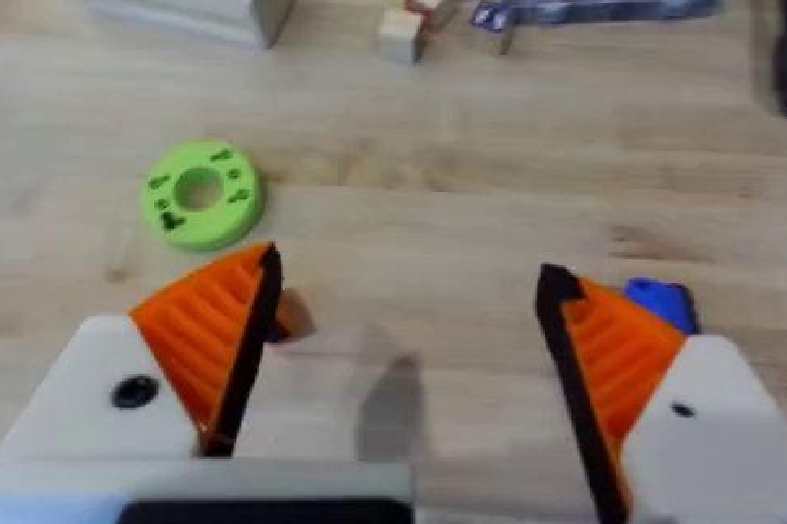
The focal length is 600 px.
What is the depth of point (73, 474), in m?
0.11
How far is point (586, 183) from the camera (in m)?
0.46
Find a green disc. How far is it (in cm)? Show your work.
Location: (202, 197)
Endpoints: (162, 236), (243, 154)
Apparent span = √((243 − 162)² + (236 − 154)²) = 115 px
Actual span ≈ 8.5 cm
Distance = focal length × actual span ÷ apparent span = 600 × 8.5 ÷ 115 = 44.3 cm
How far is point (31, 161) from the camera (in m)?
0.48
